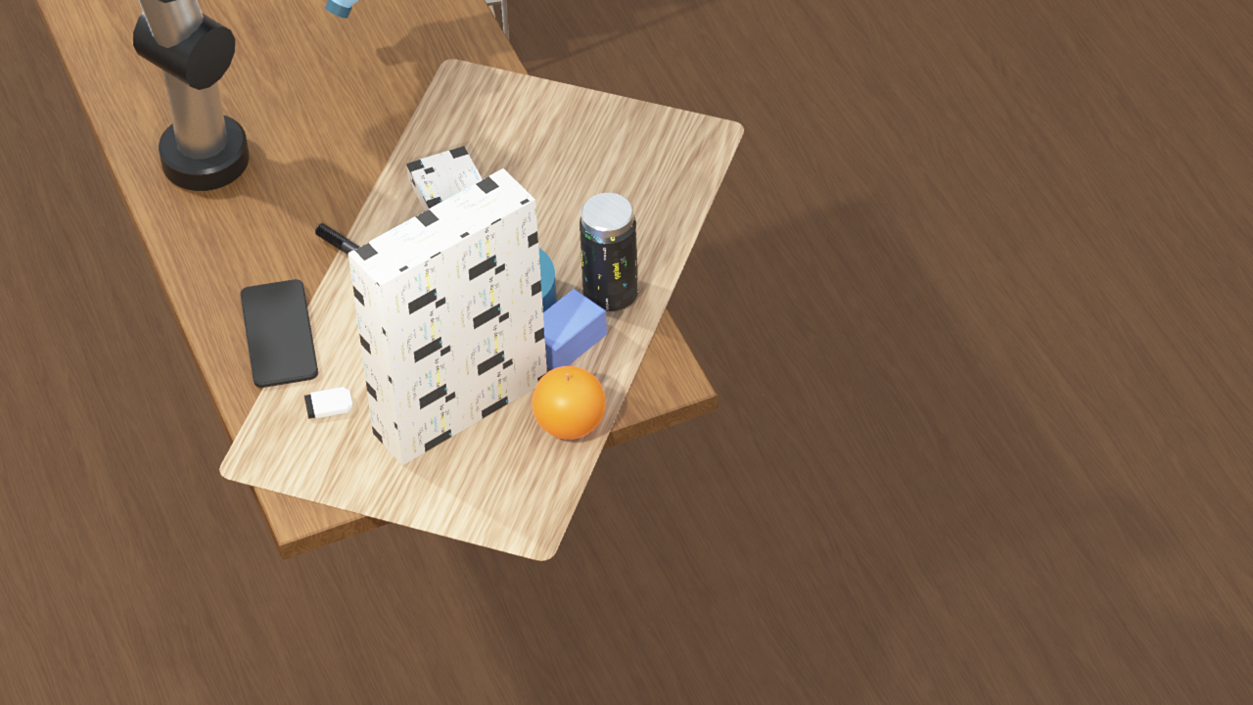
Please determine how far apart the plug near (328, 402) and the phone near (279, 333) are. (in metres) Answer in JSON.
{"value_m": 0.12}

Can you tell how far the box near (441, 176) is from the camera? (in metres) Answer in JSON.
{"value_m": 3.53}

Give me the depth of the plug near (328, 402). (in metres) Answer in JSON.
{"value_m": 3.33}

